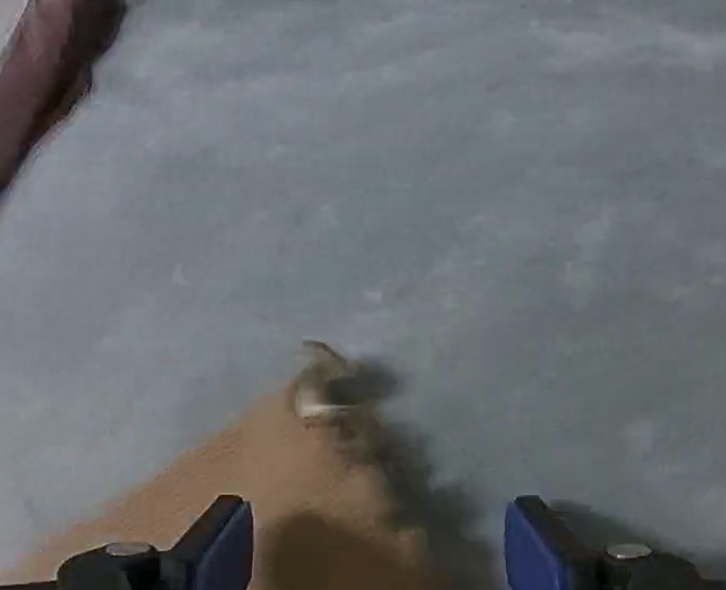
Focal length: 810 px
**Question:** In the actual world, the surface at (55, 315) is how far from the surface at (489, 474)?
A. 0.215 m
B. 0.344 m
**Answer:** A.

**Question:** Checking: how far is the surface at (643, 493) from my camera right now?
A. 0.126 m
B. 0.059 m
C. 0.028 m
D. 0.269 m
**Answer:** A.

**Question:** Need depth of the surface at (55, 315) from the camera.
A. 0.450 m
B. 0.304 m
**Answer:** B.

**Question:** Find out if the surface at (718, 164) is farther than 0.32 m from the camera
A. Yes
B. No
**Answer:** B.

